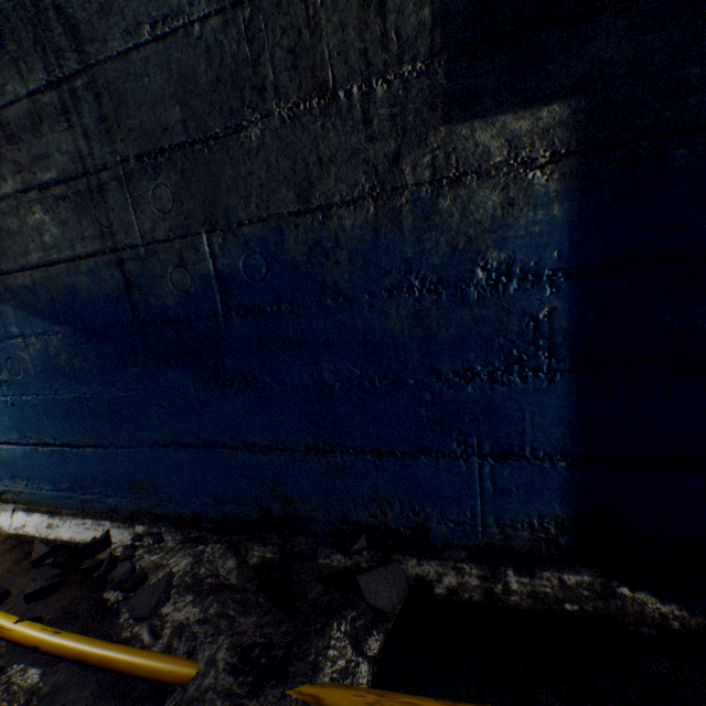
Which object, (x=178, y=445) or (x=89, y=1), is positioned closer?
(x=89, y=1)

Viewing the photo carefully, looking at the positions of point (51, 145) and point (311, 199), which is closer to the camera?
point (311, 199)

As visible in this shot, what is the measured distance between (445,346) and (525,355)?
0.88 ft

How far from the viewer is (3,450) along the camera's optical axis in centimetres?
224

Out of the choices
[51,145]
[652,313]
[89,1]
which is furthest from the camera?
[51,145]

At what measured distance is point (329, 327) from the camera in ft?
4.55

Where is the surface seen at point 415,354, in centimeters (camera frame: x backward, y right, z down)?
(-131, 23, 1)

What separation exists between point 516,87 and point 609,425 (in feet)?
3.59

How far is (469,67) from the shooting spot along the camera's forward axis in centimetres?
105

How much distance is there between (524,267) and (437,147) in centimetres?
47

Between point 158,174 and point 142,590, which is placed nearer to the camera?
point 158,174

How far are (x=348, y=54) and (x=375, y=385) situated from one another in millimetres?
1118

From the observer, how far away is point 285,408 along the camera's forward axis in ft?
5.07

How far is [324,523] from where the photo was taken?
1644 mm

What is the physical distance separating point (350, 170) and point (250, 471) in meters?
1.37

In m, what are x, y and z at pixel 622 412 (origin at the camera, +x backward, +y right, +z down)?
(-1.16, 0.89, 0.19)

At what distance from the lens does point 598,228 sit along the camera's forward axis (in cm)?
106

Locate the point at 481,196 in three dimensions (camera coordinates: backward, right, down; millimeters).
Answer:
(-1122, 409, -496)

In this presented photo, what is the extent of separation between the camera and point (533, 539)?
137 centimetres

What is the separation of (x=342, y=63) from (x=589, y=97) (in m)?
0.74

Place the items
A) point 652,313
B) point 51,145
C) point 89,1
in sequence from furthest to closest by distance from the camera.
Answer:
point 51,145, point 89,1, point 652,313

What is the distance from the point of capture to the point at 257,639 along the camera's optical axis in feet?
4.23

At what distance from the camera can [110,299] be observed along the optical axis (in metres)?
1.67
